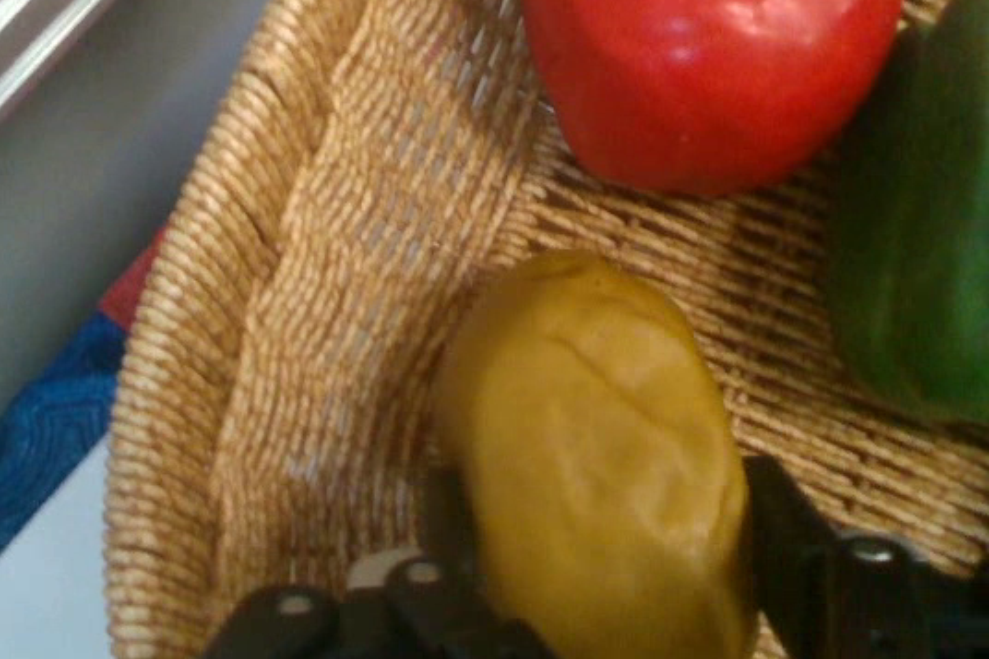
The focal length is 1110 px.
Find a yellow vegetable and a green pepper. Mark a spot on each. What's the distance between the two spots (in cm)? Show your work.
Yellow vegetable: pixel (600, 467), depth ≈ 16.7 cm
Green pepper: pixel (927, 246), depth ≈ 19.2 cm
Gap across the image ≈ 6.9 cm
Depth gap = 19.2 - 16.7 = 2.5 cm
Distance = √(gap across the image² + depth gap²) = √(6.9² + 2.5²) = 7.3 cm
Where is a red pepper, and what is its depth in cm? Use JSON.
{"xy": [702, 24], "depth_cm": 19.2}
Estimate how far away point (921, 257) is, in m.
0.193
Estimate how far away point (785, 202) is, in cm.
24.5
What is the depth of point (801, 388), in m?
0.236
